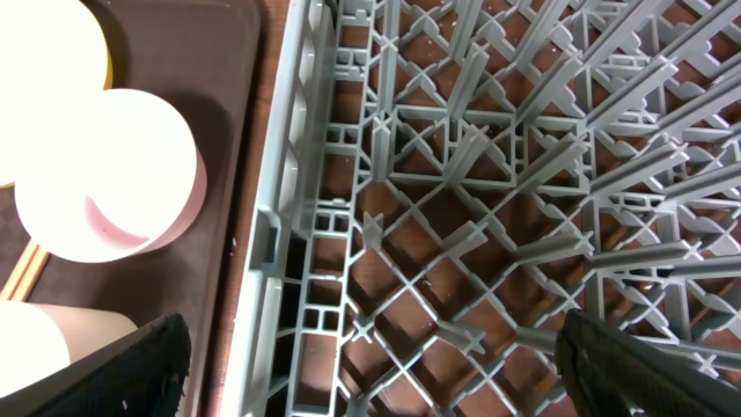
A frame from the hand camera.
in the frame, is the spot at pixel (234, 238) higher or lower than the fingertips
higher
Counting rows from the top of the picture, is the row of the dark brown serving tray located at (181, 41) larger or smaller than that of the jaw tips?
smaller
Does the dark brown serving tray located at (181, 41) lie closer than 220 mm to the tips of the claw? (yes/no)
no
